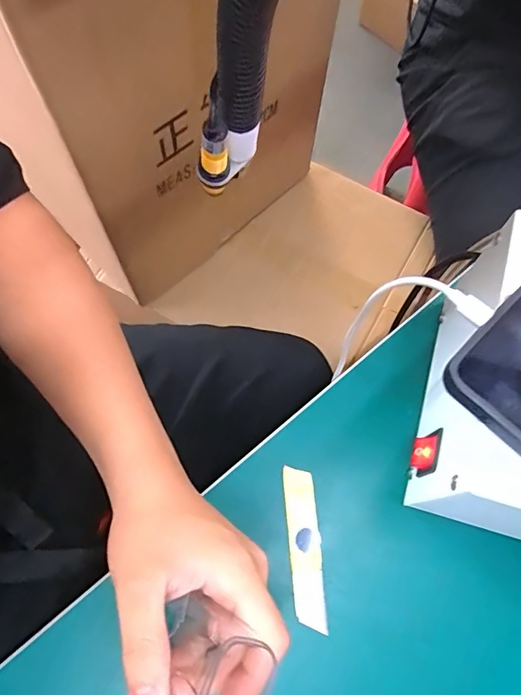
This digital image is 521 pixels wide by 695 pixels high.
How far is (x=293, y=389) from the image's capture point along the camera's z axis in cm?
51.2

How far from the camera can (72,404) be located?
281 millimetres

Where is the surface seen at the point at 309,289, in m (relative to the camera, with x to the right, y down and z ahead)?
(0.073, -0.084, 0.732)

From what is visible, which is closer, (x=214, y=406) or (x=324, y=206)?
(x=214, y=406)

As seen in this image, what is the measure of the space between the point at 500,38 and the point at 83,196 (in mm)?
517

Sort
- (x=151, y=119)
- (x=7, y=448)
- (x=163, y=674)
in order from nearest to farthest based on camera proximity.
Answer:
(x=163, y=674) → (x=7, y=448) → (x=151, y=119)

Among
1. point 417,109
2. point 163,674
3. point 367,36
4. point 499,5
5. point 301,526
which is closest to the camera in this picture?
point 163,674

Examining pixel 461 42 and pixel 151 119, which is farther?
pixel 461 42

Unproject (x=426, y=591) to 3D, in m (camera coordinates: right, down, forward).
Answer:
(0.129, 0.192, 0.352)

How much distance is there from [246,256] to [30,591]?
0.54 m

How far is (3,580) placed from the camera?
38.3cm

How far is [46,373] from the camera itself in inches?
11.45

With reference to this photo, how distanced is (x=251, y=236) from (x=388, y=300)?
237mm

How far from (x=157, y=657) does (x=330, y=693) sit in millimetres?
234

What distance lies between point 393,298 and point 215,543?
0.55 metres

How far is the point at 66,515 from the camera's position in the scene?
0.42m

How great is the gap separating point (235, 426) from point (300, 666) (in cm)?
22.8

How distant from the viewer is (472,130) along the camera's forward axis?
62.5 cm

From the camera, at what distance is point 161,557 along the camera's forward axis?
0.715ft

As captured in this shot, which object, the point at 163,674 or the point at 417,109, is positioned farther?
the point at 417,109

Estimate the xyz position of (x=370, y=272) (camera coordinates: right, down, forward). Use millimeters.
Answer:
(163, -107, 716)

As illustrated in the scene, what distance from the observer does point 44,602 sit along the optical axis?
0.39 metres

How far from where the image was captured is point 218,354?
0.54 m
